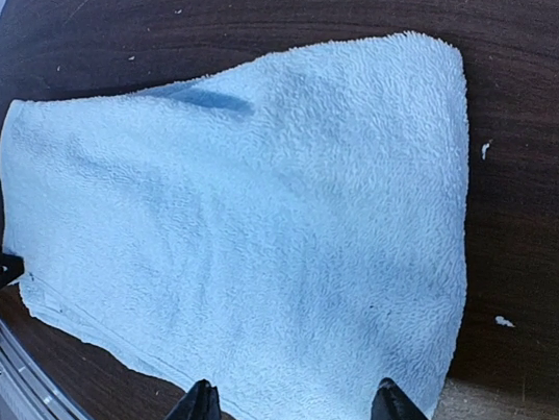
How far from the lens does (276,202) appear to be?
139 mm

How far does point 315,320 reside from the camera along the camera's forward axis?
13.2 centimetres

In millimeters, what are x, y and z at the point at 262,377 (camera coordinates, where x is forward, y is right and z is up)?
(144, -8, -74)

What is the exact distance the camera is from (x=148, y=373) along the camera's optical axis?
0.184 meters

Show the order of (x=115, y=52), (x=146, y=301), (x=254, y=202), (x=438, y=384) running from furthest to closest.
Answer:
(x=115, y=52) → (x=146, y=301) → (x=254, y=202) → (x=438, y=384)

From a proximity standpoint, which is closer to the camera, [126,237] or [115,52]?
[126,237]

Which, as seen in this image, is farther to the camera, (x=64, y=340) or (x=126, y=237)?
(x=64, y=340)

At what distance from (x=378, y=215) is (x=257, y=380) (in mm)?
90

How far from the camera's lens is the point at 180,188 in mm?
163

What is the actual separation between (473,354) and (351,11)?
6.38 inches

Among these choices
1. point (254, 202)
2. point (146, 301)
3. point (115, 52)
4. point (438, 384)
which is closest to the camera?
point (438, 384)

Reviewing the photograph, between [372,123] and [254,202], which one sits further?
[254,202]

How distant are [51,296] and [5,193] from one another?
0.338ft

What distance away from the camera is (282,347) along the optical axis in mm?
139

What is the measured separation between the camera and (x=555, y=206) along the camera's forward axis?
0.108 metres

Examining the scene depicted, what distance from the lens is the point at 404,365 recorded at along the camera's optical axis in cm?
11.1

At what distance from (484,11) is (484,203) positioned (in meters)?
0.085

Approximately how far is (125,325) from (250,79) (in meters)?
0.152

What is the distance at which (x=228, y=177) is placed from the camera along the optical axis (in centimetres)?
14.7

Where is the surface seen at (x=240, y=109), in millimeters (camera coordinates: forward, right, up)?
(135, -15, 39)

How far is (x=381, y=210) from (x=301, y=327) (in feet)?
0.185

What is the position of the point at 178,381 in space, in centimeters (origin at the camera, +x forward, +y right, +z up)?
(17.0, -5.5, -9.3)

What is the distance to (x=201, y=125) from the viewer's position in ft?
0.467
